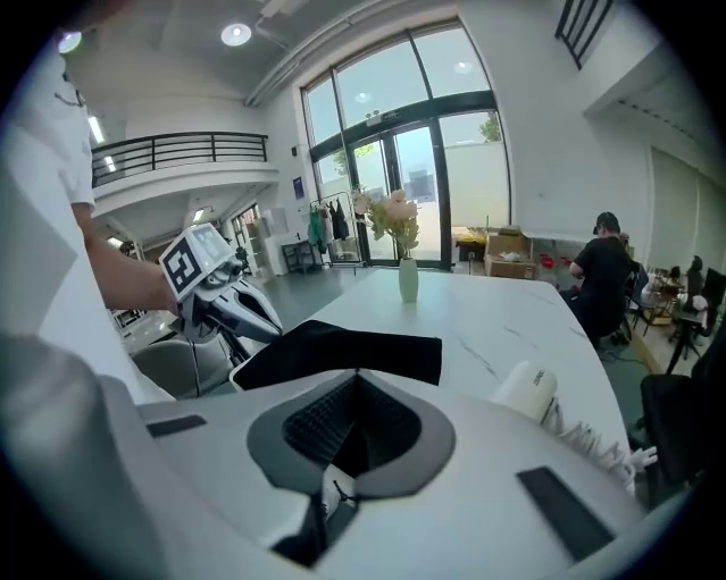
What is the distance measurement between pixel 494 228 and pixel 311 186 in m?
3.478

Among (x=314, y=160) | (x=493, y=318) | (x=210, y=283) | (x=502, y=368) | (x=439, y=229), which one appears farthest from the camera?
(x=314, y=160)

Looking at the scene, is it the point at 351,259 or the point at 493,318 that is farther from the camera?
the point at 351,259

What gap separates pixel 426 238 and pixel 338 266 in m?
2.072

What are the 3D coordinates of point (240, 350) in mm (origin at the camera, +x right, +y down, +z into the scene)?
(-743, 372, 885)

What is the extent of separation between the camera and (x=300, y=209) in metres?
3.507

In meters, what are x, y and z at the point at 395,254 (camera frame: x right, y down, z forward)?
(0.631, -0.673, 3.221)

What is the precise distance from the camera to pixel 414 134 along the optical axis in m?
2.137

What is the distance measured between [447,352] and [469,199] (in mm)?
2768

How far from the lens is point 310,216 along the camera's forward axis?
3292 millimetres

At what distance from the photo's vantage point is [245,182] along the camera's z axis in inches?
115.35

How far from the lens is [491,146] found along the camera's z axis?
166.2cm

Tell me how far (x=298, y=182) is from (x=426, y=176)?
2.658 m

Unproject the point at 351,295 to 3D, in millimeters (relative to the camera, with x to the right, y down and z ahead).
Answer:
(-40, 20, 598)

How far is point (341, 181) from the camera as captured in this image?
3.125m

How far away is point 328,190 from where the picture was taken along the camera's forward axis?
10.986 ft

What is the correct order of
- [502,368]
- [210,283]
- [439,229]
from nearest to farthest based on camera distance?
[210,283] < [502,368] < [439,229]

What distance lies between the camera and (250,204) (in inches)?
168.41

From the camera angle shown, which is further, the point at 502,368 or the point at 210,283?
the point at 502,368

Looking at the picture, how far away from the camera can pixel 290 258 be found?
13.265 ft

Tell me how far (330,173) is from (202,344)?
3786 millimetres

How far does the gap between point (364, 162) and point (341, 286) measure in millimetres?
2360

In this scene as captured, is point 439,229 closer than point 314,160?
Yes
